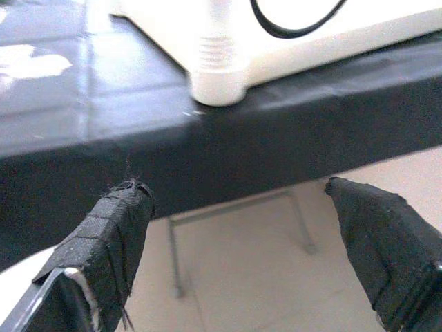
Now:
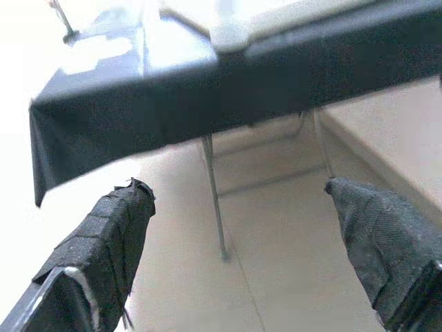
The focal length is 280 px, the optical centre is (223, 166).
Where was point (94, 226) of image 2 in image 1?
on the gripper
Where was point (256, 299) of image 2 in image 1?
out of view
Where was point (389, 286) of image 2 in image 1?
on the gripper
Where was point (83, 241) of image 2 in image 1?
on the gripper
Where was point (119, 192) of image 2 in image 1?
on the gripper
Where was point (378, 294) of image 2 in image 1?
on the gripper
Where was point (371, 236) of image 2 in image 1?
on the gripper
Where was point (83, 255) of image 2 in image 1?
on the gripper
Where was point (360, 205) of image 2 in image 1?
on the gripper
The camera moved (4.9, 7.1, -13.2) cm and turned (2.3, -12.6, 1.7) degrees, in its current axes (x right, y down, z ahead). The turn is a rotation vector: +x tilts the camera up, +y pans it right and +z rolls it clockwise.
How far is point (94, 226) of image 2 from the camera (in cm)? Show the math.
In image 1: it moves with the camera, so can't triangulate
Depth by eye ≈ 7.0 cm
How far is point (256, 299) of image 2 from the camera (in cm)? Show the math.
In image 1: out of view, so can't triangulate
Depth by eye ≈ 83.1 cm
